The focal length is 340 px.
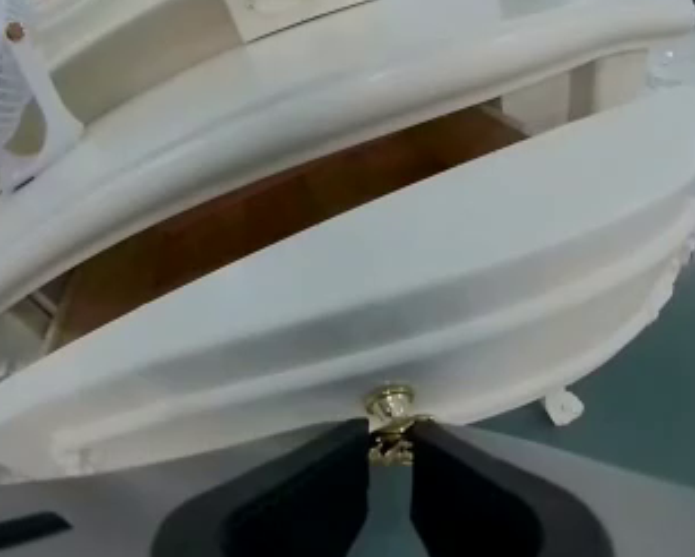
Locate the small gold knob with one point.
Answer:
[392, 408]

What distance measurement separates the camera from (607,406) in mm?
584

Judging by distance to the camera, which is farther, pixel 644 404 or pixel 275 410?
pixel 644 404

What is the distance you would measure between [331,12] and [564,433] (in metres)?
0.83

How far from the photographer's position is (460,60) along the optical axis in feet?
0.39

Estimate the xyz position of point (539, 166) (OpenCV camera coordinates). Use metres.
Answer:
(0.064, -0.038, 0.100)

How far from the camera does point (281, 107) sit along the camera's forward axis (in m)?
0.12

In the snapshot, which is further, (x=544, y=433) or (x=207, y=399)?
(x=544, y=433)

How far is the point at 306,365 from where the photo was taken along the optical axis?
0.11 meters

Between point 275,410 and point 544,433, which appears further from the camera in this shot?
point 544,433

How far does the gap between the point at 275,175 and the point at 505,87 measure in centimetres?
11.0

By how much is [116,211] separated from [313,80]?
0.330 ft

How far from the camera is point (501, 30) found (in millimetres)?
121

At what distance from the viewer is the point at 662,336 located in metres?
0.60

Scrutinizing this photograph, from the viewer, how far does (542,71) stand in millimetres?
129

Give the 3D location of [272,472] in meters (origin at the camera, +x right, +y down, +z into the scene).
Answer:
(-0.019, 0.046, 0.077)

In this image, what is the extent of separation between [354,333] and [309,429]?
50mm

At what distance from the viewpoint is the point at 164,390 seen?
0.12 meters
